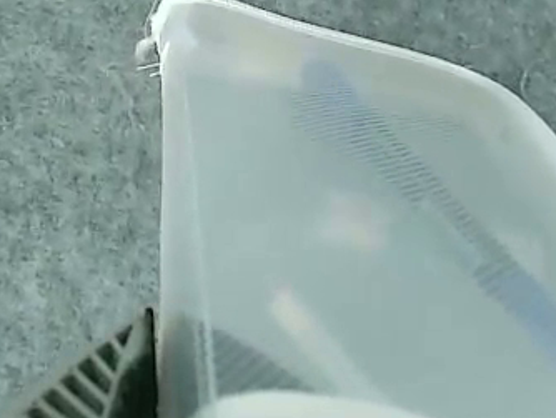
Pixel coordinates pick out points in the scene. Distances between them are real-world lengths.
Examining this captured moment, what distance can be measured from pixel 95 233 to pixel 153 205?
22 mm

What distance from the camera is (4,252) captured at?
0.243 m

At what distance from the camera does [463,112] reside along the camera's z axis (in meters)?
0.277

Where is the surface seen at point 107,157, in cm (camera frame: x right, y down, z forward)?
(-5.8, -1.7, 25.2)

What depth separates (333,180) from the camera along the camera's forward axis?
250mm

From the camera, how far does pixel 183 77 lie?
0.825ft

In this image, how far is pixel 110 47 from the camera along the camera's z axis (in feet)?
0.840

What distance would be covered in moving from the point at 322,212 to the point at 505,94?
8.8 cm

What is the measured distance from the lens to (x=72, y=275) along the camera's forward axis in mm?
246

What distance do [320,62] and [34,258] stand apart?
119 millimetres

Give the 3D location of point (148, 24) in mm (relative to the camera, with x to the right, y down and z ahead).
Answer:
(-44, -63, 259)

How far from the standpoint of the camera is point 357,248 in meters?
0.241

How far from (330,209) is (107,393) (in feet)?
0.480

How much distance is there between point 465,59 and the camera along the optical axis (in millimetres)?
279

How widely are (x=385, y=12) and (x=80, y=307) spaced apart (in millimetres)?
149

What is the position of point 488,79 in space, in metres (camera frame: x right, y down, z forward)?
(0.076, -0.047, 0.280)

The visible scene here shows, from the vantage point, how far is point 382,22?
275 mm

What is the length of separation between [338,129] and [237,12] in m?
0.053
